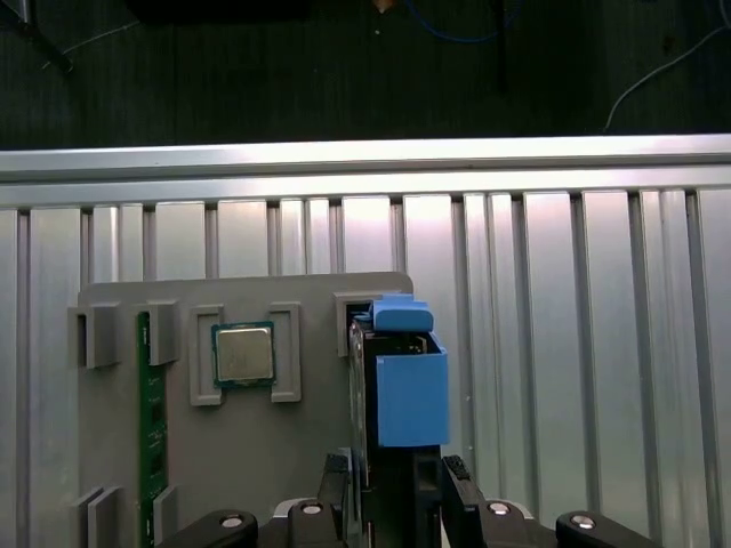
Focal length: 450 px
The estimated depth of the spot at (540, 443) from the camera is 287 millimeters.
In this image, the depth of the spot at (395, 178) is roughly 293 millimeters.
From the look of it, the spot at (547, 85) is 1115 millimeters from the camera.
From where the picture was taken, the spot at (117, 252) is about 283 millimeters away.
From where the picture was taken, the spot at (122, 18) is about 1075 millimeters away.
distance from the spot at (395, 178) to the spot at (540, 443) is roughly 194 millimeters
